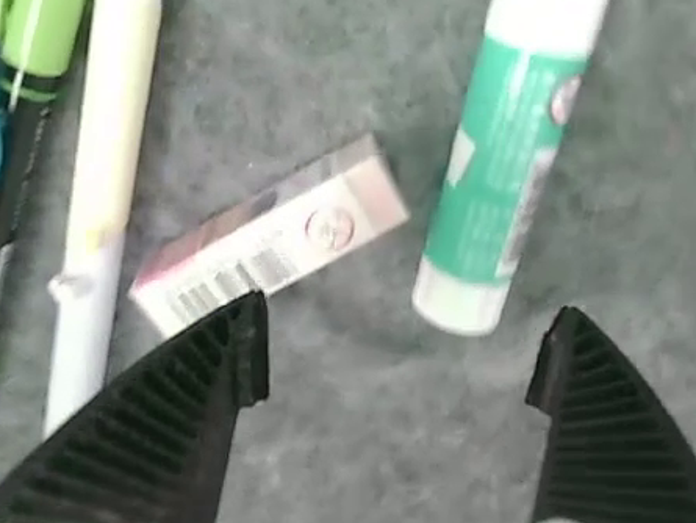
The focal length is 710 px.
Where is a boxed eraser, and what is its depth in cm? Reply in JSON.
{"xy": [272, 237], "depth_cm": 15.3}
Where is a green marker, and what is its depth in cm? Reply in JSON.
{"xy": [14, 113], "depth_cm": 14.8}
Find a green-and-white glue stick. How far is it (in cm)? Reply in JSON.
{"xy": [516, 126], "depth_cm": 14.1}
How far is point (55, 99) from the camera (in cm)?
15.2
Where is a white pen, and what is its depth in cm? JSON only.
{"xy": [108, 158], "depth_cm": 14.9}
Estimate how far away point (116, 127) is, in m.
0.147
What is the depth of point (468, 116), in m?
0.148
